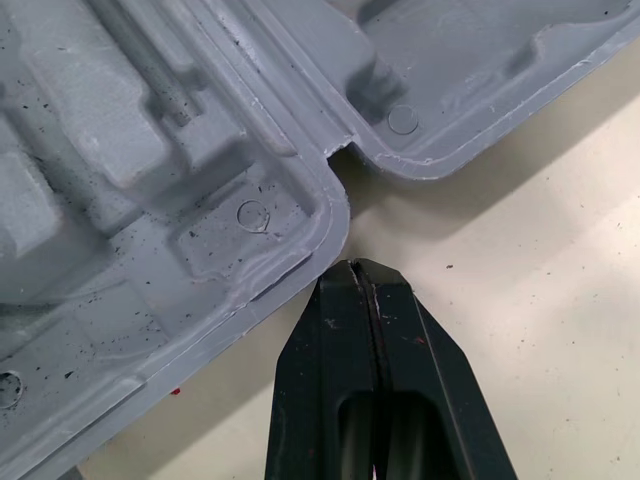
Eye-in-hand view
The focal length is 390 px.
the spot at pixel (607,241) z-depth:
102 mm
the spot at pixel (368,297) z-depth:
84 mm
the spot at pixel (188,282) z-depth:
95 mm
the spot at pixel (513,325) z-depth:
100 mm
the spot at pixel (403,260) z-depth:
101 mm
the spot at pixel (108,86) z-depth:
93 mm
